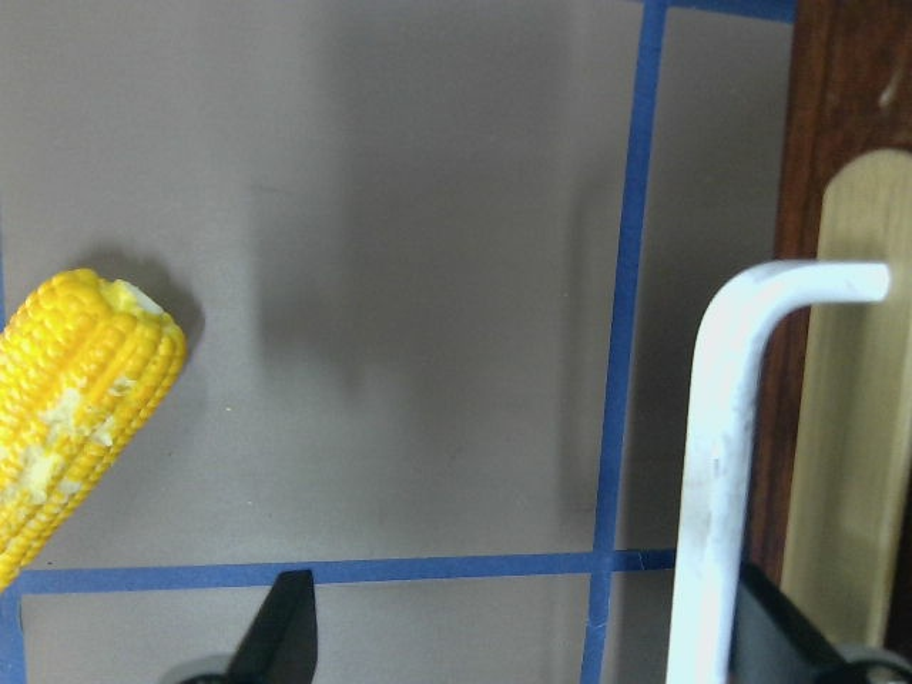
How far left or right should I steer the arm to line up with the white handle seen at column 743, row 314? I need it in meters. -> right: 0.043 m
